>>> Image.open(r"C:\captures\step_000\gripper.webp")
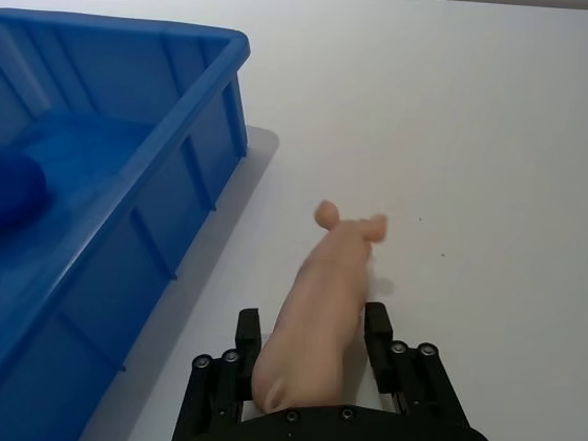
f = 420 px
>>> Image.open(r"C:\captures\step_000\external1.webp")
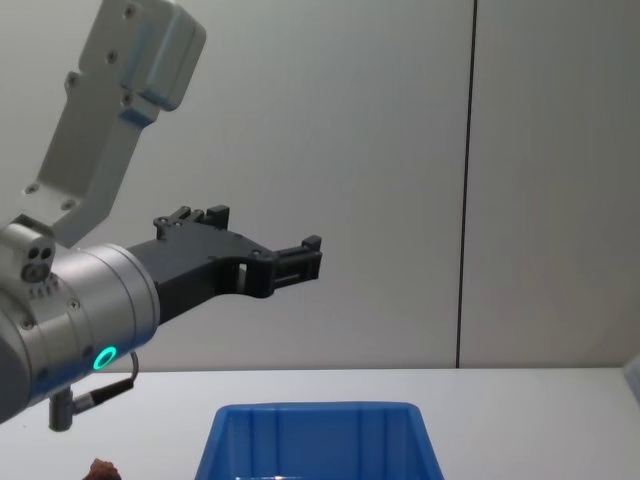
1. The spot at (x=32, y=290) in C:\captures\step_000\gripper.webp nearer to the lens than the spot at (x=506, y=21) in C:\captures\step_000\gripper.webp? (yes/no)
yes
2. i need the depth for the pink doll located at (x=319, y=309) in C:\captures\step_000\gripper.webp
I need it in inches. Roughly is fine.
about 6 inches
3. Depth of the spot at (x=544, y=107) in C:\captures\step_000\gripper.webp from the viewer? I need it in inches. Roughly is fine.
about 11 inches
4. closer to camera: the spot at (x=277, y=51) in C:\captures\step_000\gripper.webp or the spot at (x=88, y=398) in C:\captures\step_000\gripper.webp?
the spot at (x=88, y=398) in C:\captures\step_000\gripper.webp
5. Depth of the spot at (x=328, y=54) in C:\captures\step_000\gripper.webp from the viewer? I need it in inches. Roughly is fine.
about 14 inches
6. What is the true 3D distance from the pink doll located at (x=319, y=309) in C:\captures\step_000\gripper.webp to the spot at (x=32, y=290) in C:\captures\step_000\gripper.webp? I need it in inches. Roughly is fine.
about 4 inches
